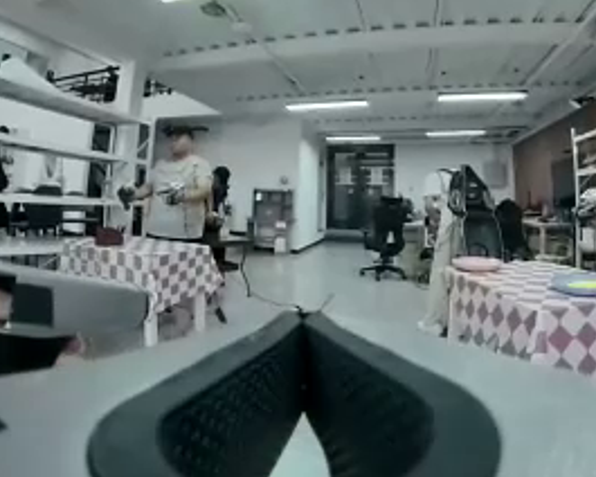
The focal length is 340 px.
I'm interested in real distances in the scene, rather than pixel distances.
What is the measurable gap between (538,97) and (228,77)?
174.44 inches

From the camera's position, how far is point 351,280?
4401 mm

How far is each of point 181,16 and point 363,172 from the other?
387.7 centimetres

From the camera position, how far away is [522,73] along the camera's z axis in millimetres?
3559

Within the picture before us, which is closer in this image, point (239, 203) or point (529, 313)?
point (529, 313)

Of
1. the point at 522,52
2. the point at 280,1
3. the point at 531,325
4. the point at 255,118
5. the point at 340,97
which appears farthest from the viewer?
the point at 255,118

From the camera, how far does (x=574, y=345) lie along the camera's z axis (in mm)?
892

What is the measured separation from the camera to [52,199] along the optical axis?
98.56 inches

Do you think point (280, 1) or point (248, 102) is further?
point (248, 102)

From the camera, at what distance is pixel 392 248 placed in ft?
14.789

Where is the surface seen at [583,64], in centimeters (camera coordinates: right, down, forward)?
(341.4, -183.4, 289.4)

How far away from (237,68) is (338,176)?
266.6 centimetres

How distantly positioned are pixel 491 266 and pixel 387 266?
3.312 m

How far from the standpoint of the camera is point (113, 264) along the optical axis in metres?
1.908

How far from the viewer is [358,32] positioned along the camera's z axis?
2.942 m

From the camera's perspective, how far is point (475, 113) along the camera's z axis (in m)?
4.594

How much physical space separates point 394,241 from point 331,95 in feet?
7.621

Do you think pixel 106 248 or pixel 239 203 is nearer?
pixel 106 248

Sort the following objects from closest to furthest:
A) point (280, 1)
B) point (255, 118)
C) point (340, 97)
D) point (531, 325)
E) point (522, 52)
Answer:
1. point (531, 325)
2. point (280, 1)
3. point (522, 52)
4. point (340, 97)
5. point (255, 118)

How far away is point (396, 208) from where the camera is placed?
4.461 m

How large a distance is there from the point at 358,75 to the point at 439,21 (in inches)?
60.69

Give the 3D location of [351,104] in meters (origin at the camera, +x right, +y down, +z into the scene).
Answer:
(0.781, -1.881, 4.502)

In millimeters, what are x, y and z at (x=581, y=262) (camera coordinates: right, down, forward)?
(3226, 446, 3311)
